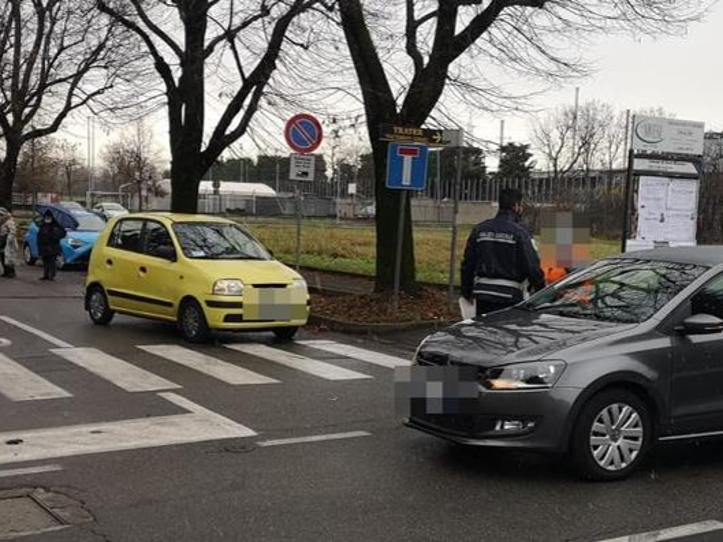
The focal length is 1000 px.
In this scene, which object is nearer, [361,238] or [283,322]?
[283,322]

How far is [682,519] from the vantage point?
5.49 m

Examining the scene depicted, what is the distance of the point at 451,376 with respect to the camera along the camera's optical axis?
6.26m

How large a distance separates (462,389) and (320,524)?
1393 millimetres

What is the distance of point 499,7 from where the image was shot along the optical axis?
45.9 ft

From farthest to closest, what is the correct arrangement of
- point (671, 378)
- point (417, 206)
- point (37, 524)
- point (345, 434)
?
point (417, 206) → point (345, 434) → point (671, 378) → point (37, 524)

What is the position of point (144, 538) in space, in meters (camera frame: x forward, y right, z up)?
(4.98, -1.09, -1.34)

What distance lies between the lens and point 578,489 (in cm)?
600

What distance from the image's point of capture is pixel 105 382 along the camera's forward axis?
9341 mm

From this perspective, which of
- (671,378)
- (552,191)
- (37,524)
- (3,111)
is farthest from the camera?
(552,191)

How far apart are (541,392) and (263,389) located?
388cm

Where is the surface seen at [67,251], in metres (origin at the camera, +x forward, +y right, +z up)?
(23.70, -6.99, 0.45)

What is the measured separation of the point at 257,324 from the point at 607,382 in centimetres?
671

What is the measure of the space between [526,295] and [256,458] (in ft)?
10.6

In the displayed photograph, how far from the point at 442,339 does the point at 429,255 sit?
20116 millimetres

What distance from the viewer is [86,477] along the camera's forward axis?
6.11m

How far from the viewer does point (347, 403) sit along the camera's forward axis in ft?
28.5

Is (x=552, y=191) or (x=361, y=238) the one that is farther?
(x=552, y=191)

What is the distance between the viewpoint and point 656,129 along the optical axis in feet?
49.3

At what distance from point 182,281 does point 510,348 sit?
22.8ft

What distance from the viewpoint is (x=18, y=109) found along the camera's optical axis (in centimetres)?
3356

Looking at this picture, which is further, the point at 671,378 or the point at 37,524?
the point at 671,378

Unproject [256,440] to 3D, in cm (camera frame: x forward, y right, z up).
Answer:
(718, -76, -122)
